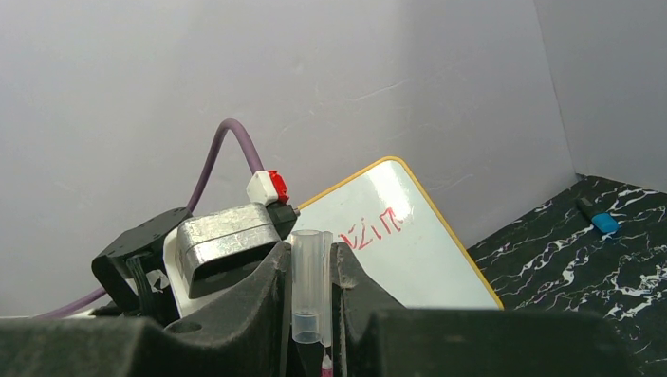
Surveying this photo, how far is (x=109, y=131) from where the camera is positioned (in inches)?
22.51

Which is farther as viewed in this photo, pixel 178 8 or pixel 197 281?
pixel 178 8

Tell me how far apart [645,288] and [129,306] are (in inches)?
23.11

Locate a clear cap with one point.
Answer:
(307,288)

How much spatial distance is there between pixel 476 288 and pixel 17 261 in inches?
25.14

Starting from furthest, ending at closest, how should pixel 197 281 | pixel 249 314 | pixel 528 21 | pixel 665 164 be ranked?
pixel 528 21 > pixel 665 164 > pixel 197 281 > pixel 249 314

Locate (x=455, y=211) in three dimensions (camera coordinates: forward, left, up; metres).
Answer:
(0.763, -0.227, -0.044)

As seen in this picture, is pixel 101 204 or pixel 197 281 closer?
pixel 197 281

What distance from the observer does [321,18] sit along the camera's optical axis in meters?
0.618

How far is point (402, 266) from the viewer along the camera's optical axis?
553 millimetres

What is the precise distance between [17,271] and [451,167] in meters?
0.700

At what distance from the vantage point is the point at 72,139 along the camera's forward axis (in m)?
0.562

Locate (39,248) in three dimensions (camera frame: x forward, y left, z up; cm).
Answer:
(57.9, 42.1, -8.6)

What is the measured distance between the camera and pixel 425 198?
0.579m

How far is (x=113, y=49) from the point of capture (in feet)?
1.811

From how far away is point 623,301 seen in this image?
509 mm

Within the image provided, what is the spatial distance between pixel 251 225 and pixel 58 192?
518 millimetres

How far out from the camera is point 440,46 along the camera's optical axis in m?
0.682
